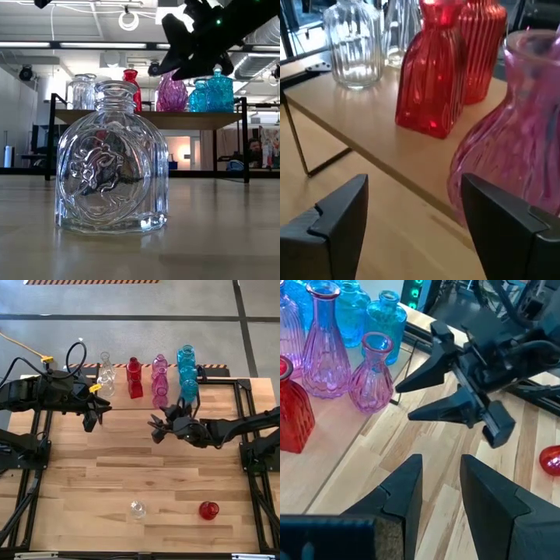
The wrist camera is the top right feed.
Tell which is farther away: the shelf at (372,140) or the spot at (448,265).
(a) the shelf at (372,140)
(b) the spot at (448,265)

b

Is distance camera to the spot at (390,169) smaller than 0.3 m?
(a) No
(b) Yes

b

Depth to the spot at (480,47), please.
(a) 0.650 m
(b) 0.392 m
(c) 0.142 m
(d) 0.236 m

d

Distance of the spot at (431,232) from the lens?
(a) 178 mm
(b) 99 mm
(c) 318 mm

c

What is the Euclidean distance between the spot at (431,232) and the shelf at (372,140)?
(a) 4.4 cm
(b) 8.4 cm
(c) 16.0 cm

c

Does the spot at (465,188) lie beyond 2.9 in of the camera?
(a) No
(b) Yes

b

